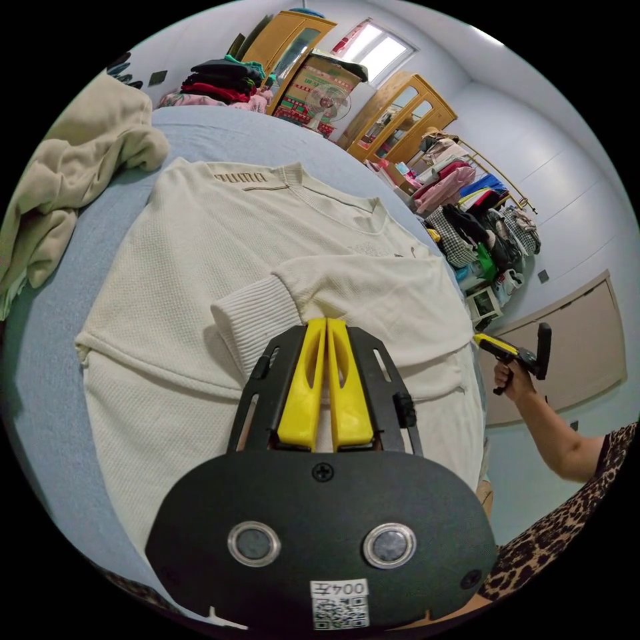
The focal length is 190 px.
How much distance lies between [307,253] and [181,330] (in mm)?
154

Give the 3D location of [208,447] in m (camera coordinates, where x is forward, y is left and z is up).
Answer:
(0.102, 0.080, -0.085)

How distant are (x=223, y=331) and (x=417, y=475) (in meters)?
0.14

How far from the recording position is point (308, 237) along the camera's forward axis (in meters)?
0.22

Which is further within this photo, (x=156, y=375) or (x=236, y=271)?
(x=236, y=271)

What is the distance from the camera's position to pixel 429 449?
206mm

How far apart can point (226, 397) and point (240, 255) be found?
0.13 metres

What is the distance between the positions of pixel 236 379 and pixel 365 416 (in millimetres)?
99

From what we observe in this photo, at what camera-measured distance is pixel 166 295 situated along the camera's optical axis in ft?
0.37

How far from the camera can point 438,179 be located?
145.2 centimetres

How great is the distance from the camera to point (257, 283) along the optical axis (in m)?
0.15

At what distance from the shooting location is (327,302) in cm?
18.7

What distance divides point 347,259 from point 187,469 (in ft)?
0.89

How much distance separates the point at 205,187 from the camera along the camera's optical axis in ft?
0.54

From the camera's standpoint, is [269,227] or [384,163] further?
[384,163]

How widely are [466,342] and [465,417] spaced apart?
0.533 ft

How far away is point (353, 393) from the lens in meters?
0.08

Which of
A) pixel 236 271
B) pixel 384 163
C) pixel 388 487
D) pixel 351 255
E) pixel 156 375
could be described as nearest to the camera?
pixel 388 487

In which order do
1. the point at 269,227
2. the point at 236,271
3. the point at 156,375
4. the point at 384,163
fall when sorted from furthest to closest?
1. the point at 384,163
2. the point at 269,227
3. the point at 236,271
4. the point at 156,375

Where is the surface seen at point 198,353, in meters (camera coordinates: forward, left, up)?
(0.119, 0.089, -0.020)

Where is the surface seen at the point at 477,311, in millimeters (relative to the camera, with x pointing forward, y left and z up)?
(1450, -1492, 146)

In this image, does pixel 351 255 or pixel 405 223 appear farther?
pixel 405 223

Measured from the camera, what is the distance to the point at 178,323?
0.12 m
